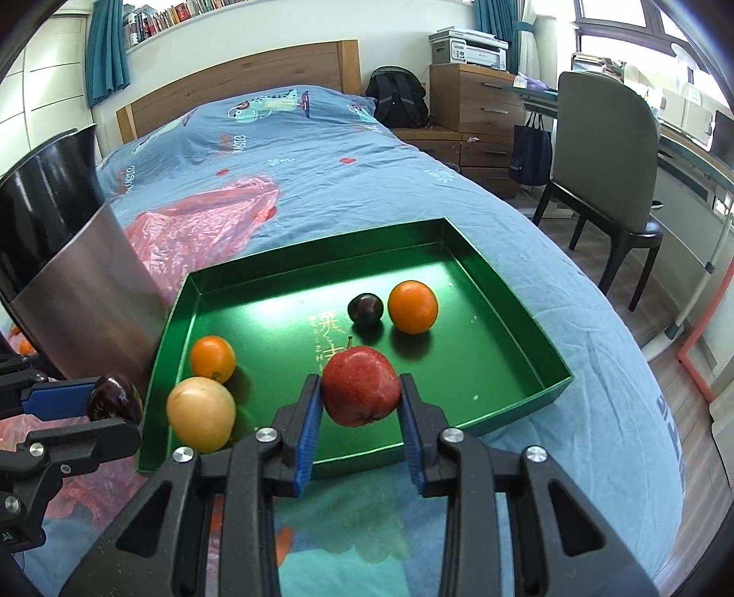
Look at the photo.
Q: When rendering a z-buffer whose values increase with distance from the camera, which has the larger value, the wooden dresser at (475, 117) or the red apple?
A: The wooden dresser.
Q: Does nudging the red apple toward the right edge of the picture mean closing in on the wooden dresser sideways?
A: Yes.
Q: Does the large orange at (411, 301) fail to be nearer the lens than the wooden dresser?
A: No.
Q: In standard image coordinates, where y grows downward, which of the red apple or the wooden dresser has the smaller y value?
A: The wooden dresser.
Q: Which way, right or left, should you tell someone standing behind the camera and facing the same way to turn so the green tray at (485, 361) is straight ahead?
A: Right.
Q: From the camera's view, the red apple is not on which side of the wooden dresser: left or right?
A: Right.
